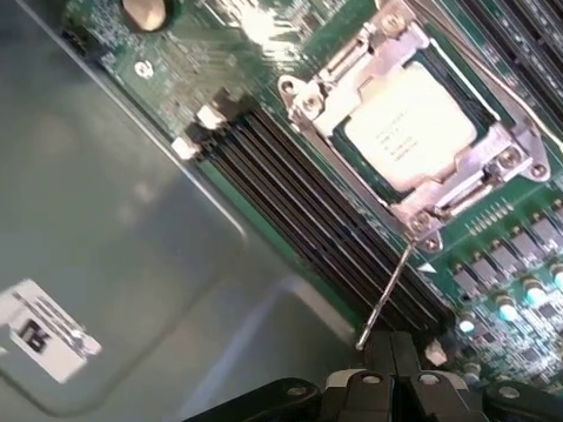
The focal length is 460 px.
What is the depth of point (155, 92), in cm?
21.3
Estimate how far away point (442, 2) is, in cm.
16.9
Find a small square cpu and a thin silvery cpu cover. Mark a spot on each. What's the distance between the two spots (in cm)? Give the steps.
Small square cpu: pixel (402, 134), depth ≈ 18.6 cm
Thin silvery cpu cover: pixel (451, 191), depth ≈ 19.1 cm
Gap across the image ≈ 3.1 cm
Depth gap = 19.1 - 18.6 = 0.5 cm
Distance = √(gap across the image² + depth gap²) = √(3.1² + 0.5²) = 3.1 cm
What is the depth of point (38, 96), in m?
0.18
